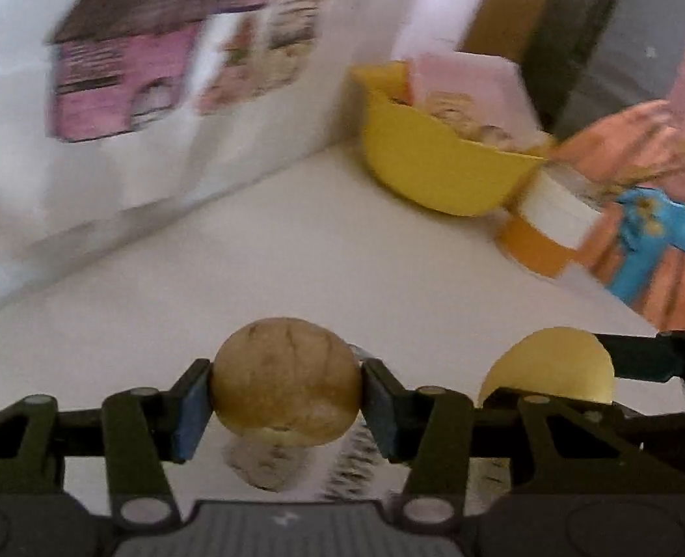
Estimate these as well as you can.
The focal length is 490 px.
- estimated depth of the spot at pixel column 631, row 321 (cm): 50.1
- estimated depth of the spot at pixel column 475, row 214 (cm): 46.6
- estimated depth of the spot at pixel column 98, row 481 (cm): 14.5
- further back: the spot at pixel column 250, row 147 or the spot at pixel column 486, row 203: spot at pixel column 486, row 203
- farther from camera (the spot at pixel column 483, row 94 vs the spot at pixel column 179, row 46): spot at pixel column 483, row 94
